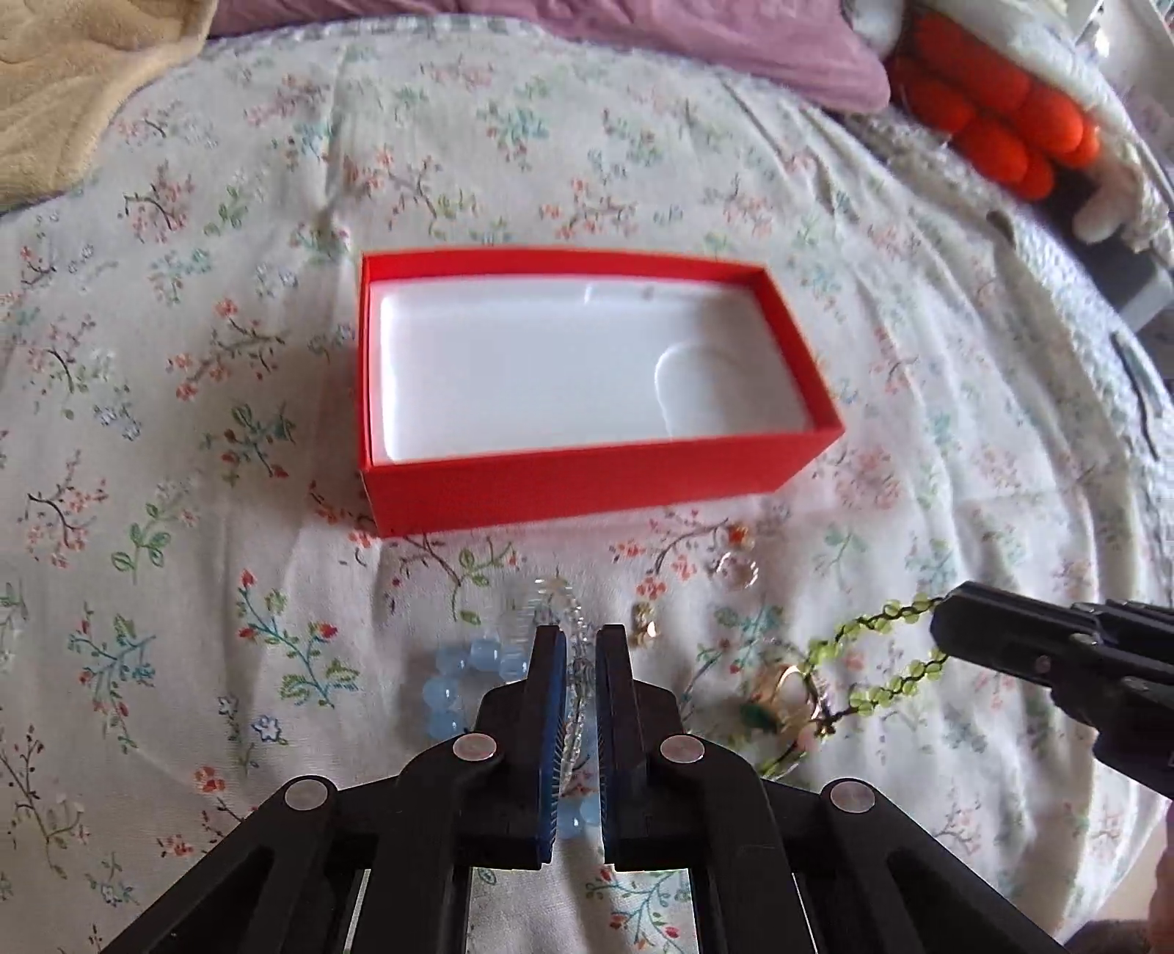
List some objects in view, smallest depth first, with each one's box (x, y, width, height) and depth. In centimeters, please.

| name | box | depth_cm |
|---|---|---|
| red box | [357, 247, 486, 289] | 17.2 |
| gold earring | [630, 602, 30, 45] | 19.8 |

